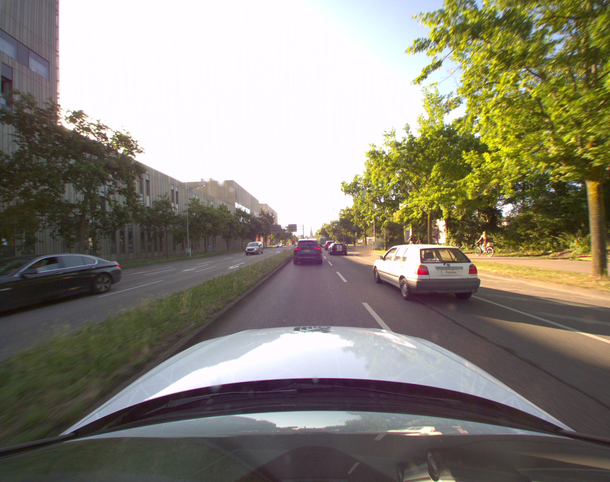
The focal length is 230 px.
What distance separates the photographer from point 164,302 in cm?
470

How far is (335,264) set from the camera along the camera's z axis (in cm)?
1508

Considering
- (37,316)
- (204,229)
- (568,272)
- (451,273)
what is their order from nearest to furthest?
(451,273) → (37,316) → (568,272) → (204,229)

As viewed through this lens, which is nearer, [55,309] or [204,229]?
[55,309]

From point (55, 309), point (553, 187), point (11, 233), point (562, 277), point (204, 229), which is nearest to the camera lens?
point (55, 309)

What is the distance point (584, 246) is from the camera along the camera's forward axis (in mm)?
12454

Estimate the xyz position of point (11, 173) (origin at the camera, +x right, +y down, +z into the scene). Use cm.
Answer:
(-1830, -402, 1405)

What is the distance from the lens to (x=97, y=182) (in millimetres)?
14553

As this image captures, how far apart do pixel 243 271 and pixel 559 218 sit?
1828 centimetres

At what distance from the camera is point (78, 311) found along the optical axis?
541 cm

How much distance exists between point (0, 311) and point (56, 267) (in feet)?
6.26

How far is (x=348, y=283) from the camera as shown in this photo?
838cm

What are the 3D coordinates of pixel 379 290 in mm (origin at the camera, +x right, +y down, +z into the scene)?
(2170, 1540, 7007)

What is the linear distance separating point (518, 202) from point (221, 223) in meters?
35.5

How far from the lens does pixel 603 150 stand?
20.7 ft

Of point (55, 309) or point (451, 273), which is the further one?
point (55, 309)

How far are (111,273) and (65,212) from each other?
36.7 ft

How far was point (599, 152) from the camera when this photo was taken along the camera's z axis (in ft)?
20.9

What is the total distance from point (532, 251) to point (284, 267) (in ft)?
52.9

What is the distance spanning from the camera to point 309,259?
14345 mm

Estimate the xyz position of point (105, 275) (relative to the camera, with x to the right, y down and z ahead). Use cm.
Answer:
(-715, 123, 800)

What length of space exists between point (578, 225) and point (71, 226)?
3590 centimetres

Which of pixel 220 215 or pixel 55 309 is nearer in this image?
pixel 55 309
